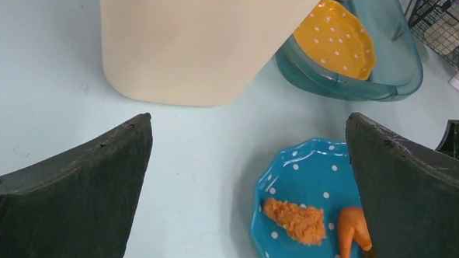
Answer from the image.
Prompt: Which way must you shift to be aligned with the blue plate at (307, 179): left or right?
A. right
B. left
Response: A

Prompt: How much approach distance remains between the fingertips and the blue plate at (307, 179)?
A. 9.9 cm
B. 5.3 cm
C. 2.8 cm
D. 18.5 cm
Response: A

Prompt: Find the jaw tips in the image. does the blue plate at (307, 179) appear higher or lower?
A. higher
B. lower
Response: B

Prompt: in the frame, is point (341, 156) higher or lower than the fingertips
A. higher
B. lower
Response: B

